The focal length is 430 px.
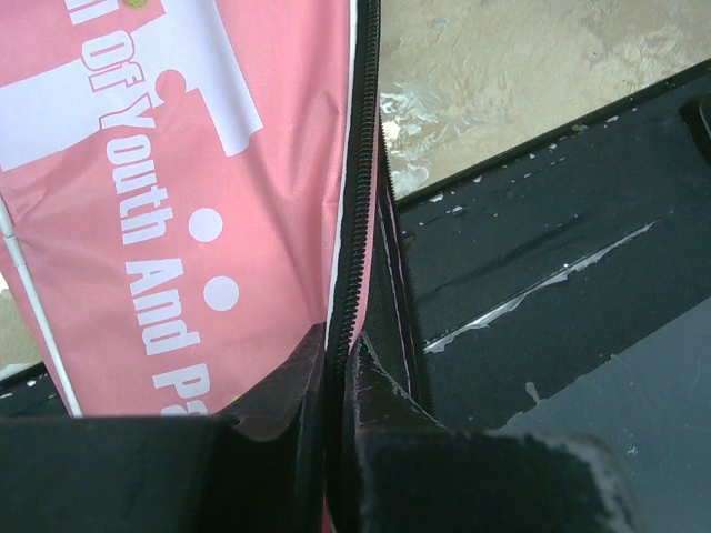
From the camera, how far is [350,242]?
0.122 m

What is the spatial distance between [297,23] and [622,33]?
0.618 feet

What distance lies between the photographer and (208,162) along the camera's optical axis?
17.6cm

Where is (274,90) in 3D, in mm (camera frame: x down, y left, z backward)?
(-74, 36, -177)

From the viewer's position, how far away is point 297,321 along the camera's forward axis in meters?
0.170

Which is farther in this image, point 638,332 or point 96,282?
point 638,332

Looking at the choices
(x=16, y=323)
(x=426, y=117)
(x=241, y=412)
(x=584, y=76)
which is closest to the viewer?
(x=241, y=412)

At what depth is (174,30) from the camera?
17.7cm

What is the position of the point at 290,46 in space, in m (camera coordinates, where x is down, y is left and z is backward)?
(-0.092, 0.030, -0.176)

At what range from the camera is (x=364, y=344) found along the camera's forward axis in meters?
0.123

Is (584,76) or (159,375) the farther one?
(584,76)

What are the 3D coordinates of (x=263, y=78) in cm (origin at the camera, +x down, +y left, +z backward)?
(-7.9, 4.1, -17.8)

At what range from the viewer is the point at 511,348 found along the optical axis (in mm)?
204

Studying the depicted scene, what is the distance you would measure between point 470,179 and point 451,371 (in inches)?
3.66

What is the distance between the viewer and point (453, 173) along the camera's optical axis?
211mm

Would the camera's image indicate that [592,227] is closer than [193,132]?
No

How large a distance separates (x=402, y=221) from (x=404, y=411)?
0.427 feet

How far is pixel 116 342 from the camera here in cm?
16.9

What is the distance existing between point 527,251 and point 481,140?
6.0cm

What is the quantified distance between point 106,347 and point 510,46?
9.35 inches

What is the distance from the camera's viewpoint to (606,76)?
0.237m

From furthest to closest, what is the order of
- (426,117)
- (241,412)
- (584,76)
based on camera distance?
(584,76) → (426,117) → (241,412)

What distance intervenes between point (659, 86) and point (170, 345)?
0.289 m
